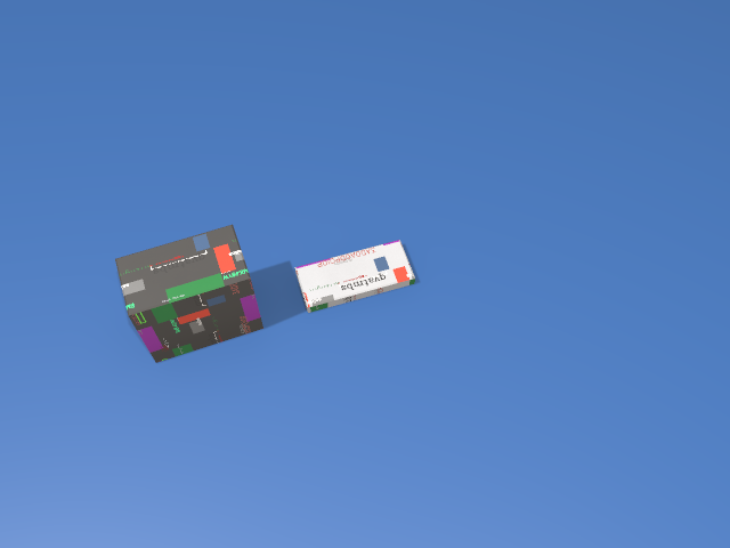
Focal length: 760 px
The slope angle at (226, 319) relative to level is 90 deg.
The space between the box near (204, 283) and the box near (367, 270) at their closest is 1.0 inches.
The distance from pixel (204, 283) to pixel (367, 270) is 4.0 inches.
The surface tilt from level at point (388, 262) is 0 deg.
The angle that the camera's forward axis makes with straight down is 30 deg.
